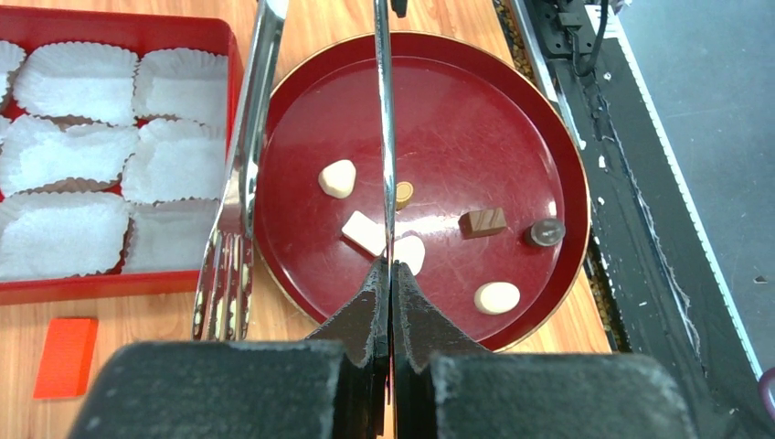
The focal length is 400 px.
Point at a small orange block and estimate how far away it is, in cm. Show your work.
Pixel: (71, 336)
Edge pixels: (58, 397), (74, 318)
Size in pixels = √((74 − 58)² + (397 − 318)²) = 81 px
Physical size ≈ 5.0 cm
Distance = focal length × physical size / size in pixels = 400 × 5.0 / 81 = 24.7 cm
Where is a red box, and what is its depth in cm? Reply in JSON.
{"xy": [33, 26], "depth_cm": 29.2}
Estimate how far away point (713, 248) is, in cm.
39.9
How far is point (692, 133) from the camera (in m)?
0.44
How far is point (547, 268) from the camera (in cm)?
35.6
